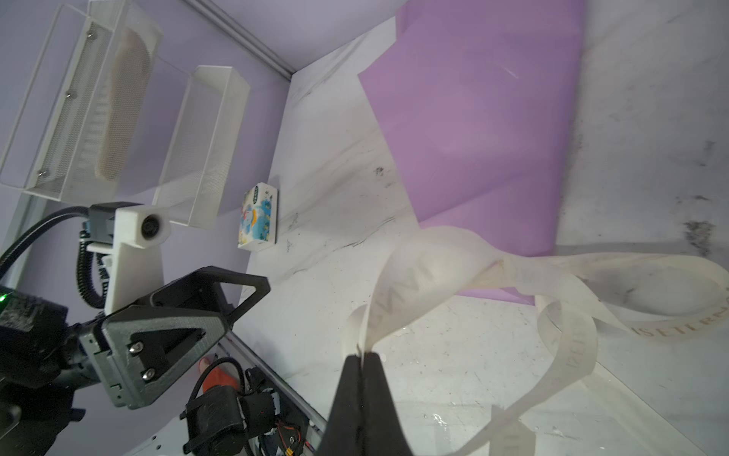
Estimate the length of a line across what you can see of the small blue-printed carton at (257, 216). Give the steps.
Real size: about 8.4 cm
Opposite edges: (241, 215), (276, 218)
Size in pixels = sqrt((276 - 241)^2 + (218 - 215)^2) = 35 px
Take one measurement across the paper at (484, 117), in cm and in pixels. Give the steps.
Real size: about 24.5 cm
Opposite edges: (369, 101), (569, 130)
Size in pixels = sqrt((569 - 369)^2 + (130 - 101)^2) = 202 px
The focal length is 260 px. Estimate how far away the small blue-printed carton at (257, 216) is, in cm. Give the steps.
Depth = focal length * real size / size in pixels = 260 * 8.4 / 35 = 62.4 cm
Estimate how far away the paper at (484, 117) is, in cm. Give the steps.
Depth = focal length * real size / size in pixels = 260 * 24.5 / 202 = 31.5 cm
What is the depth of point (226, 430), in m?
0.389
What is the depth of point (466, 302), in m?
0.309
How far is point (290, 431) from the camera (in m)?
0.443
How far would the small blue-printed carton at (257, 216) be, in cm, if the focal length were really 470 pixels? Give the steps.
Depth = focal length * real size / size in pixels = 470 * 8.4 / 35 = 112.8 cm
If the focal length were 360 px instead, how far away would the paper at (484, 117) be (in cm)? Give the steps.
Depth = focal length * real size / size in pixels = 360 * 24.5 / 202 = 43.7 cm
